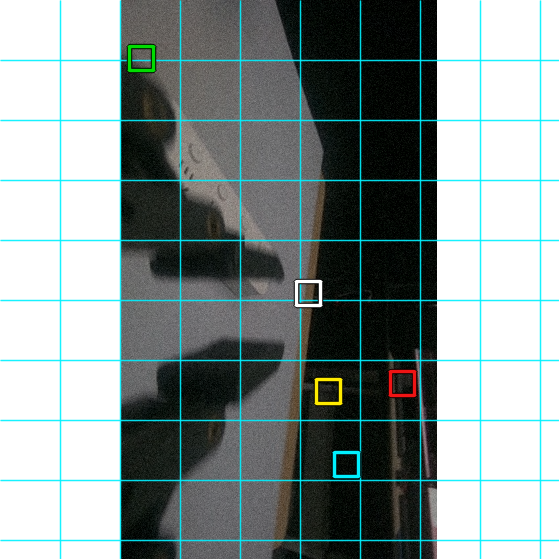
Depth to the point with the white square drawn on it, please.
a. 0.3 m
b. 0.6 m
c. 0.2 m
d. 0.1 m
b. 0.6 m
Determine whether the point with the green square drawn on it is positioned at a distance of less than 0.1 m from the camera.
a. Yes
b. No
b. No
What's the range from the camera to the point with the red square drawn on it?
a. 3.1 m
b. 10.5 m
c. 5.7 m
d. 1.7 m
d. 1.7 m
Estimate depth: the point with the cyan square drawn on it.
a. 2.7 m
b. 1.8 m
b. 1.8 m
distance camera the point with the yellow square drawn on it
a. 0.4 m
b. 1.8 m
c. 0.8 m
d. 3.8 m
b. 1.8 m
